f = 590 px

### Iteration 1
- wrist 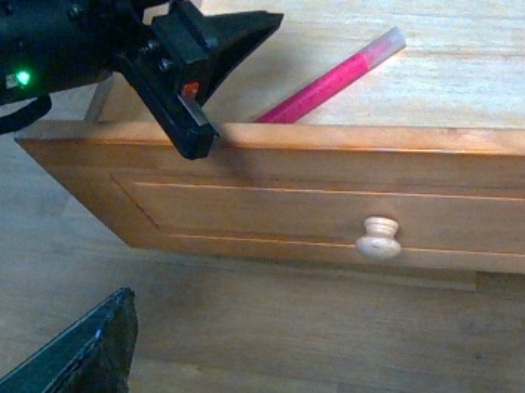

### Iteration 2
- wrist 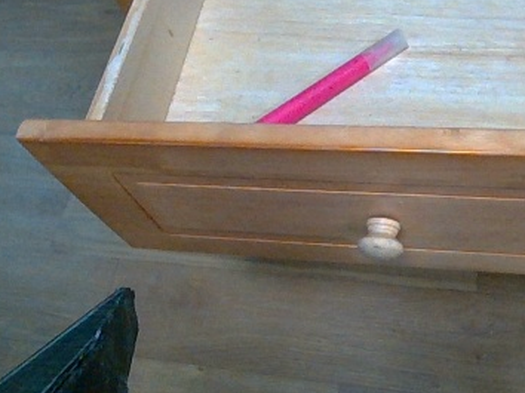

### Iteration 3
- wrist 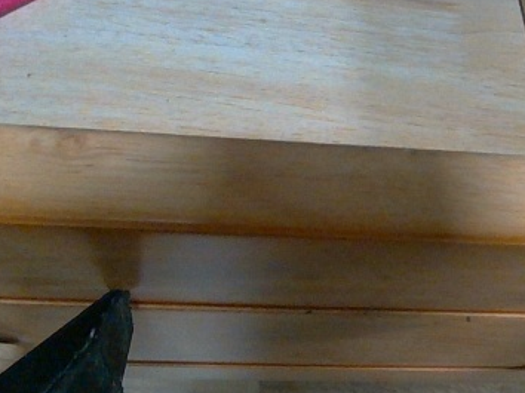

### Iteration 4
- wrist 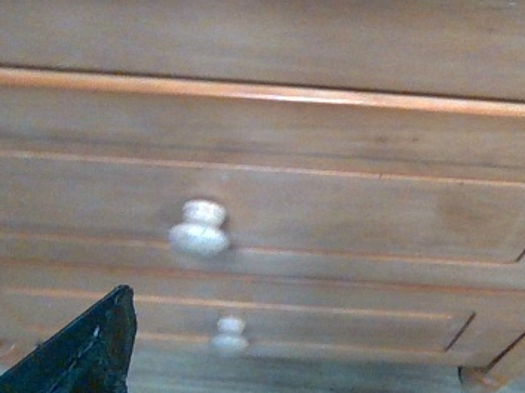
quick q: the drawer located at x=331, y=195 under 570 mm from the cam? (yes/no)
Yes.

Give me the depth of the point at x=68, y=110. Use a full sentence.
The z-distance from the camera to the point at x=68, y=110 is 203 mm.

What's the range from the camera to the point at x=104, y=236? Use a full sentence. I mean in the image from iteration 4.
The point at x=104, y=236 sits 280 mm from the camera.

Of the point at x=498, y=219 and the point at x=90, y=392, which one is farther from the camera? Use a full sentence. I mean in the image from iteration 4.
Ranking the point at x=90, y=392 and the point at x=498, y=219 by depth, the farther comes out as the point at x=498, y=219.

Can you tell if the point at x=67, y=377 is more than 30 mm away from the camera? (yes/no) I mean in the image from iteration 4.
Yes.

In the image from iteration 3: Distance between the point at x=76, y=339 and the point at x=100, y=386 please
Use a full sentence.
The segment joining the point at x=76, y=339 and the point at x=100, y=386 has a length of 9 mm.

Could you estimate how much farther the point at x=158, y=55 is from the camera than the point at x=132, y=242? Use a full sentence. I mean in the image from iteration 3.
Relative to the camera, the point at x=158, y=55 is deeper than the point at x=132, y=242 by 126 mm.

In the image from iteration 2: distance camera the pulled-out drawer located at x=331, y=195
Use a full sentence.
The pulled-out drawer located at x=331, y=195 has a depth from the camera of 301 mm.

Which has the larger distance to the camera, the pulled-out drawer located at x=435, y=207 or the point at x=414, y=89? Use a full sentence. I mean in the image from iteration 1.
Of the pulled-out drawer located at x=435, y=207 and the point at x=414, y=89, the one farther from the camera is the point at x=414, y=89.

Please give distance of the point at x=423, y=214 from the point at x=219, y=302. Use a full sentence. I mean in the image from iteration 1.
The distance from the point at x=423, y=214 to the point at x=219, y=302 is 409 mm.

